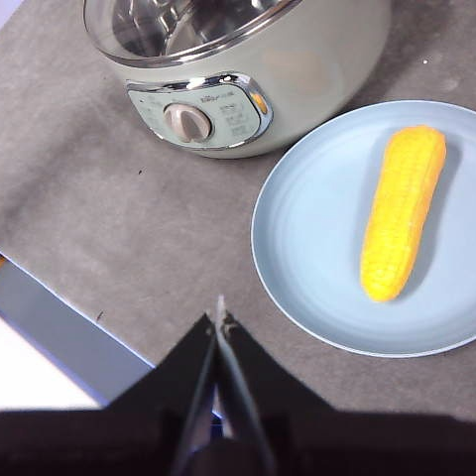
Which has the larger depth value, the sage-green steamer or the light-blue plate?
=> light-blue plate
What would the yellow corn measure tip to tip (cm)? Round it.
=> 13
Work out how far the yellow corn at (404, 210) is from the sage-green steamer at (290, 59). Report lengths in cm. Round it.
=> 13
